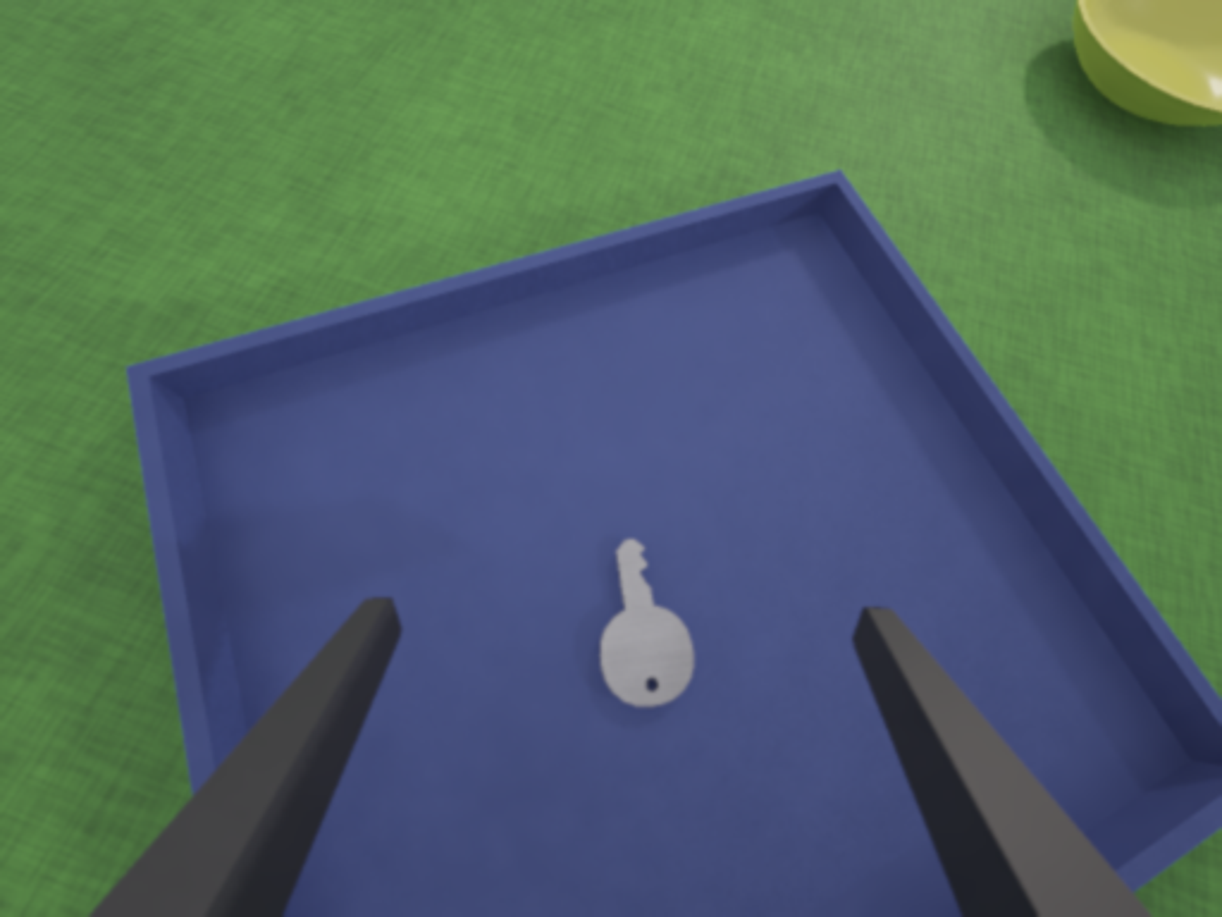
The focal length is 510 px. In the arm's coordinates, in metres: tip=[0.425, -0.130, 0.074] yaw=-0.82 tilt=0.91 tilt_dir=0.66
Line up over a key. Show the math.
Key: at (643, 641)
Going straight down, the gripper lands at: (610, 623)
Gap right in the image: about 0.009 m
Gap up in the image: about -0.005 m
Image right, in the arm's axes = (cos(yaw), sin(yaw)) = (cos(-0.82), sin(-0.82)) = (0.682, -0.731)
Image up, in the arm's axes = (-sin(yaw), cos(yaw)) = (0.731, 0.682)
Move = gap right * image right + gap up * image up = 0.009 * (0.682, -0.731) + (-0.005) * (0.731, 0.682) = (0.002, -0.010) m
Target = tip + move = (0.425, -0.130) + (0.002, -0.010) = (0.427, -0.140) m
Length of the move = sqrt(0.002^2 + (-0.010)^2) = 0.010 m
Lined up to begin with (within 0.02 m)? 0.010 < 0.02, so yes
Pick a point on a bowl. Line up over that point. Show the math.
Bowl: at (1158, 51)
Going straight down, the gripper lands at: (610, 623)
Gap right in the image: about 0.292 m
Gap up in the image: about 0.299 m
Image right, in the arm's axes = (cos(yaw), sin(yaw)) = (cos(-0.82), sin(-0.82)) = (0.682, -0.731)
Image up, in the arm's axes = (-sin(yaw), cos(yaw)) = (0.731, 0.682)
Move = gap right * image right + gap up * image up = 0.292 * (0.682, -0.731) + 0.299 * (0.731, 0.682) = (0.418, -0.010) m
Target = tip + move = (0.425, -0.130) + (0.418, -0.010) = (0.843, -0.140) m
Length of the move = sqrt(0.418^2 + (-0.010)^2) = 0.418 m
Lined up to begin with (within 0.02 m)? 0.418 >= 0.02, so no
